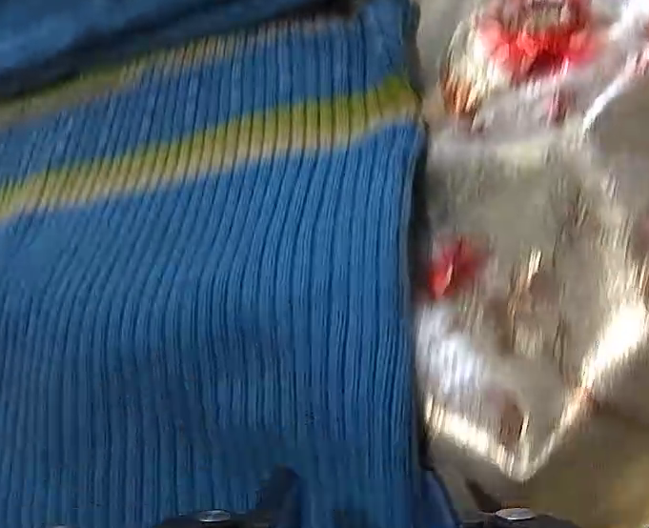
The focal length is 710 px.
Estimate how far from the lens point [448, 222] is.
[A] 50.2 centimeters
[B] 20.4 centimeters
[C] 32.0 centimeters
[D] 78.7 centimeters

B

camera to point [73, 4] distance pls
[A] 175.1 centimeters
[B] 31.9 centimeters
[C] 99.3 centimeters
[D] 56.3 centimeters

B

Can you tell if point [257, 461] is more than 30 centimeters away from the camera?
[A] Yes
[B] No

B

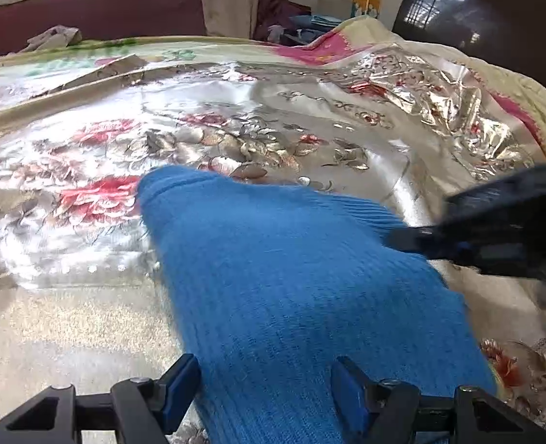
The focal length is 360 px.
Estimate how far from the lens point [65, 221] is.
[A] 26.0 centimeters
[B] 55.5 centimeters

A

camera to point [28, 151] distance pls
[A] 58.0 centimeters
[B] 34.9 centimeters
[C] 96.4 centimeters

B

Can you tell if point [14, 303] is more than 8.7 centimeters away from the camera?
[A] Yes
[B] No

A

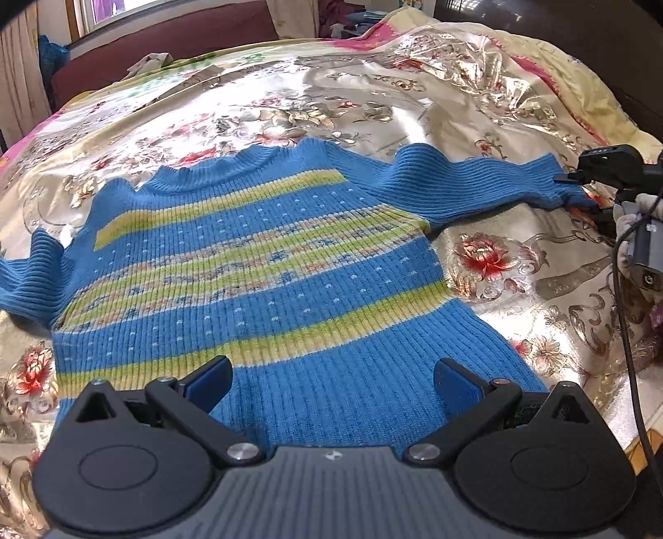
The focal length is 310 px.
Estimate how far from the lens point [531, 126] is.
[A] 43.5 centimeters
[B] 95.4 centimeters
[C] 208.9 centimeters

A

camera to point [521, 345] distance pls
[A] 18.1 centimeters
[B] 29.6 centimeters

A

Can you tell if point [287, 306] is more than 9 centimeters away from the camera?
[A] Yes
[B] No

A

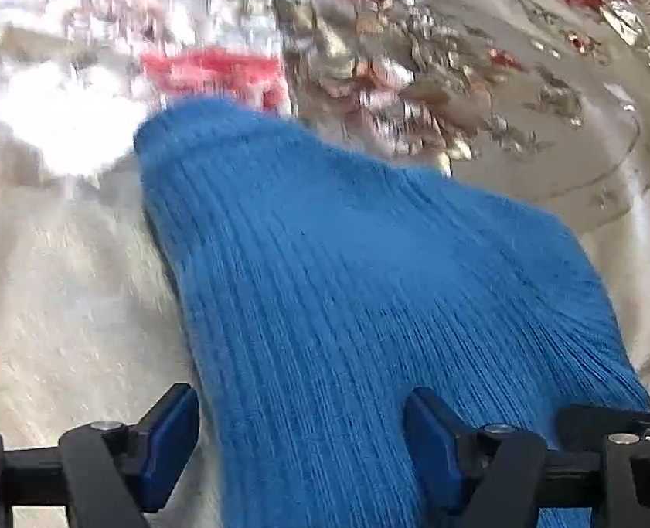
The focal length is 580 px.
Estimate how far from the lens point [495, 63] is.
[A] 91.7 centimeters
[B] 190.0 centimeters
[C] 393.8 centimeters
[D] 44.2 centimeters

D

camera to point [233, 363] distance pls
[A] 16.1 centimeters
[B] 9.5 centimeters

A

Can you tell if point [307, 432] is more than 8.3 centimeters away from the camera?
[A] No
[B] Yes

B

